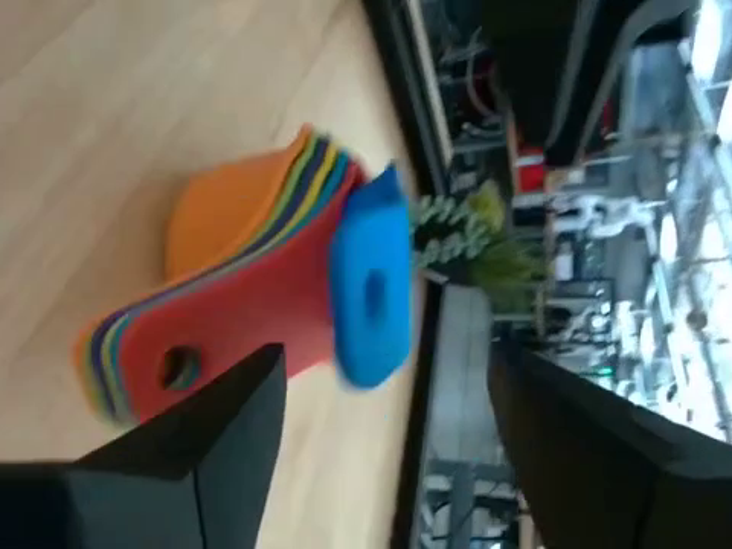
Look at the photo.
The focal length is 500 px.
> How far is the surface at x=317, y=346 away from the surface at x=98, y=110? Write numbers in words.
One hundred two millimetres
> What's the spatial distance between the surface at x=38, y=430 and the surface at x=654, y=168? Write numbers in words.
Four thousand seven hundred seventy-six millimetres
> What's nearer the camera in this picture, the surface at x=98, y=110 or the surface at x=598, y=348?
The surface at x=98, y=110
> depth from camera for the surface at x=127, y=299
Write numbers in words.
One hundred fifty-eight millimetres
